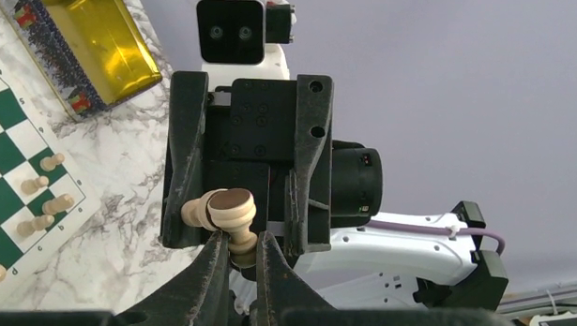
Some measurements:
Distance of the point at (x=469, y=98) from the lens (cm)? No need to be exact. 73 cm.
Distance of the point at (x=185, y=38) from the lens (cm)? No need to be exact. 80 cm.
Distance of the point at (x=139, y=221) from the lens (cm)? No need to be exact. 56 cm.
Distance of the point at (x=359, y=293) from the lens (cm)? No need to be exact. 52 cm.
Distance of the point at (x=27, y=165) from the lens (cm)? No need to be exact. 43 cm.
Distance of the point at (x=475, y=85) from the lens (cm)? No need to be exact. 73 cm.
